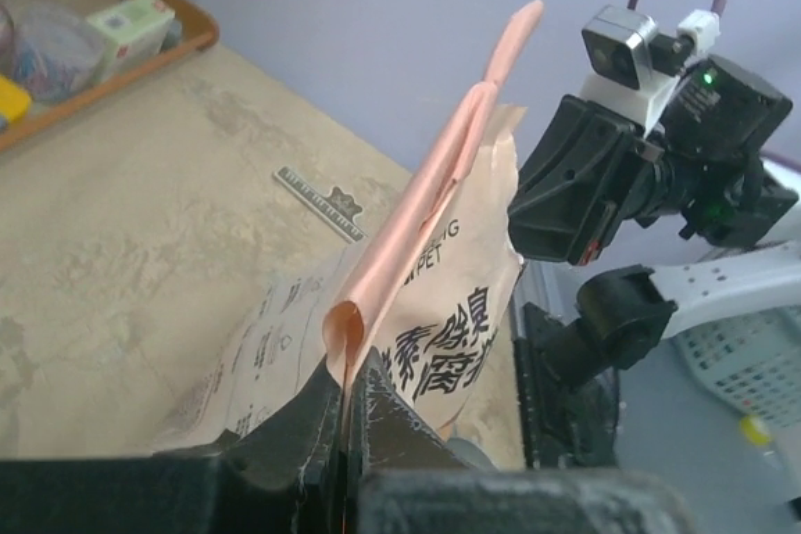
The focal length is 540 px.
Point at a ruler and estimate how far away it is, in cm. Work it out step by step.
Location: (336, 210)
Opposite edges: (290, 168), (360, 228)
Span in pixels = √((360 − 290)² + (228 − 168)²) = 92 px
True span ≈ 10.3 cm
Distance from the camera = focal length × true span / span in pixels = 540 × 10.3 / 92 = 60.5 cm
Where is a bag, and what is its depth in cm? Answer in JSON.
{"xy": [419, 293], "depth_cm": 15.6}
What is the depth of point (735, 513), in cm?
67.8
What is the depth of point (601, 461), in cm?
56.1
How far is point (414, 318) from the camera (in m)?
0.156
